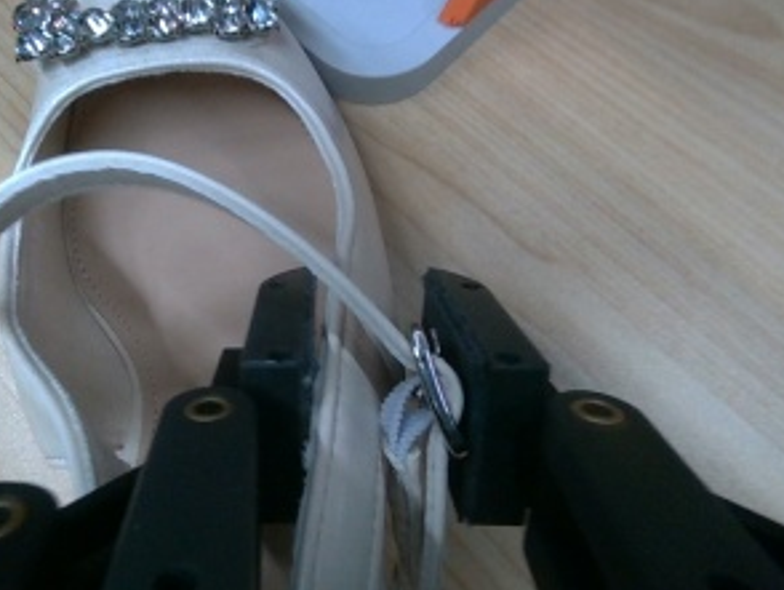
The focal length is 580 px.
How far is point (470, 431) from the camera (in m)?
0.08
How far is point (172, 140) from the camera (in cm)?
14.6
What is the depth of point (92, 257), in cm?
14.3
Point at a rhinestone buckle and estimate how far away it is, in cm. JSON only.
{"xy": [60, 28], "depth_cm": 10.5}
